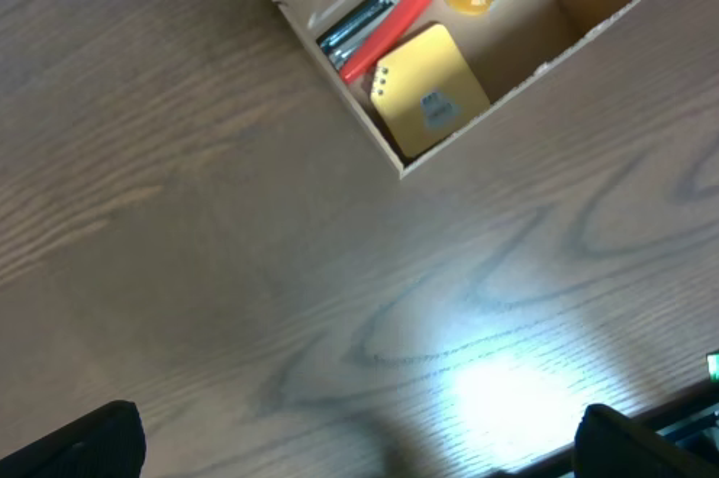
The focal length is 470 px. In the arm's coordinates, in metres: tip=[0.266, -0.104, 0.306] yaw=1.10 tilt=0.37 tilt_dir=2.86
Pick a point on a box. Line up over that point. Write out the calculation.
Box: pixel (516, 41)
Going straight down, the gripper lands at: (379, 267)
Error right in the image ≈ 0.107 m
Error up in the image ≈ 0.186 m
Image right, in the arm's axes = (cos(yaw), sin(yaw)) = (cos(1.10), sin(1.10)) = (0.454, 0.891)
Image up, in the arm's axes = (-sin(yaw), cos(yaw)) = (-0.891, 0.454)
Move = error right × image right + error up × image up = 0.107 × (0.454, 0.891) + 0.186 × (-0.891, 0.454) = (-0.117, 0.180) m
Target = tip + move = (0.266, -0.104) + (-0.117, 0.180) = (0.149, 0.076) m
Length of the move = √((-0.117)² + 0.180²) = 0.215 m
Lined up before moving (within 0.02 m)? 0.215 ≥ 0.02, so no
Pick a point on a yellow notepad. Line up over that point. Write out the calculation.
Yellow notepad: pixel (429, 99)
Going straight down, the gripper lands at: (379, 267)
Error right in the image ≈ 0.039 m
Error up in the image ≈ 0.138 m
Image right, in the arm's axes = (cos(yaw), sin(yaw)) = (cos(1.10), sin(1.10)) = (0.454, 0.891)
Image up, in the arm's axes = (-sin(yaw), cos(yaw)) = (-0.891, 0.454)
Move = error right × image right + error up × image up = 0.039 × (0.454, 0.891) + 0.138 × (-0.891, 0.454) = (-0.105, 0.097) m
Target = tip + move = (0.266, -0.104) + (-0.105, 0.097) = (0.161, -0.007) m
Length of the move = √((-0.105)² + 0.097²) = 0.143 m
Lined up before moving (within 0.02 m)? 0.143 ≥ 0.02, so no
